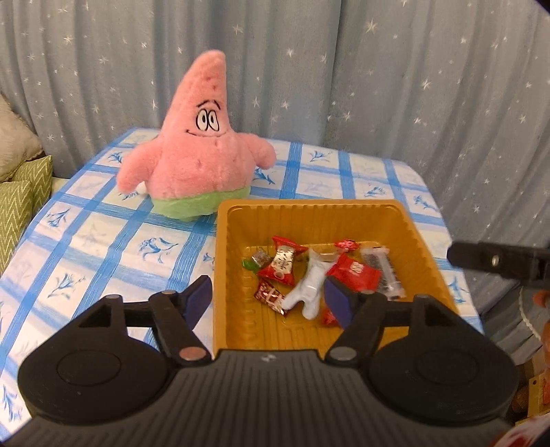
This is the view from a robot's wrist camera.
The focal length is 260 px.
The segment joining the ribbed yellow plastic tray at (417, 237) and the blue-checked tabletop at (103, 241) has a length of forty-seven centimetres.
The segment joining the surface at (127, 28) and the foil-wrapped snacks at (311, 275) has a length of seventy-three centimetres.
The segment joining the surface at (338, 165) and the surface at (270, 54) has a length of thirty centimetres.
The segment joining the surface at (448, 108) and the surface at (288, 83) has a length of forty-two centimetres.
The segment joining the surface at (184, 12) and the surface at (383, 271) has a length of sixty-seven centimetres.
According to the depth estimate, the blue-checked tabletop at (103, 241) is thirty-five centimetres from the camera.
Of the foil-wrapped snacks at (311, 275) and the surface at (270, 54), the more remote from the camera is the surface at (270, 54).
